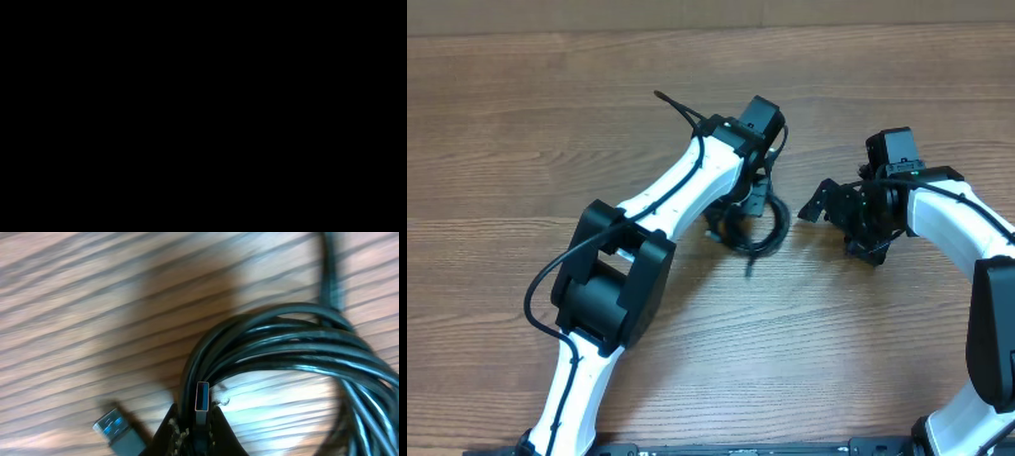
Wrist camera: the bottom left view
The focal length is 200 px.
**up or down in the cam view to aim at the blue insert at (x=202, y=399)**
up

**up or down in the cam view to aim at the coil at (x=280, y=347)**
up

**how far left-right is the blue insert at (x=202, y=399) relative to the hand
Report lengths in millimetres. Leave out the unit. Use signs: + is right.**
2

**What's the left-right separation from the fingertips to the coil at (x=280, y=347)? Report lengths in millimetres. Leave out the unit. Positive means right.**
34

